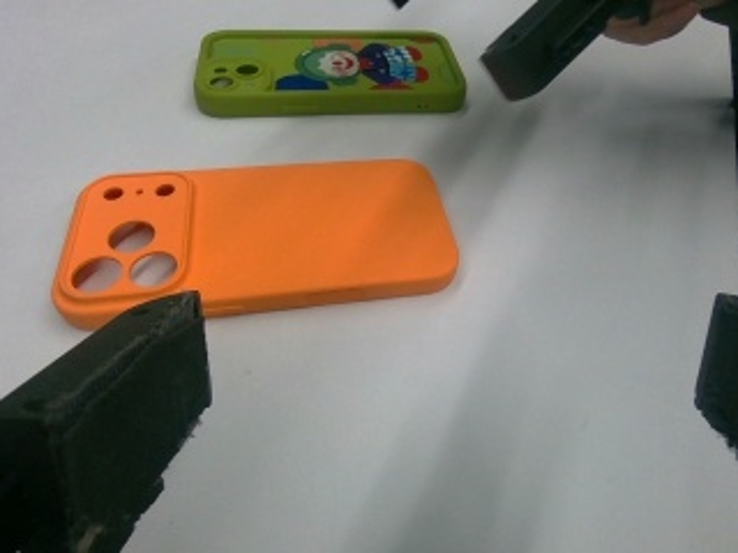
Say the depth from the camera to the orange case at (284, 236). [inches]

Its depth is about 7.9 in.

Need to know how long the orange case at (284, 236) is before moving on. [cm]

14.8 cm or so.

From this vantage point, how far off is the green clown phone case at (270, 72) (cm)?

27.6 cm from the camera.

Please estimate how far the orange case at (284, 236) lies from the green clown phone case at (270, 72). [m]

Just about 0.126 m.

